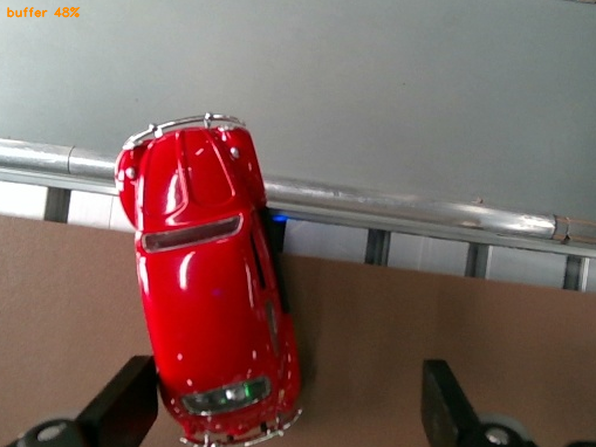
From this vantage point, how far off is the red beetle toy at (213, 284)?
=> 0.131 m.
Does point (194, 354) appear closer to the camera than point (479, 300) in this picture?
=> Yep.
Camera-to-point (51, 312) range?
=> 0.170 m.
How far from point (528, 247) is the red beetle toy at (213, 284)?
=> 0.124 m.
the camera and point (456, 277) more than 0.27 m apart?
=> Nope.
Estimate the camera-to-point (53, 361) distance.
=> 0.171 m.
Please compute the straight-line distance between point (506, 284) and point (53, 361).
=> 0.171 m.
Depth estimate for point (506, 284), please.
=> 0.172 m.
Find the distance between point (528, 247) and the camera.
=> 0.175 m.
